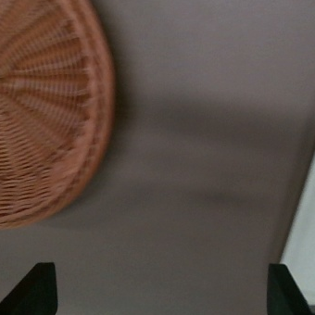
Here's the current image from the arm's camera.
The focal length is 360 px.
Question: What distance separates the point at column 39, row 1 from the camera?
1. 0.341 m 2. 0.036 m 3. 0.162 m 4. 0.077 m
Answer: 1

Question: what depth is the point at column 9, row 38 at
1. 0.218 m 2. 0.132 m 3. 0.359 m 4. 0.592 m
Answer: 3

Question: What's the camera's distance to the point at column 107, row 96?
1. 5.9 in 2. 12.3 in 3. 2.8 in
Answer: 2

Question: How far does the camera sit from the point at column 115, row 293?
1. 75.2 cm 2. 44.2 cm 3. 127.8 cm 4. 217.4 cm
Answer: 2

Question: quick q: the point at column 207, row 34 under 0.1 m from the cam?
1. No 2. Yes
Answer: 1

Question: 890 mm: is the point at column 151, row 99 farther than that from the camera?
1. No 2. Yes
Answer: 1

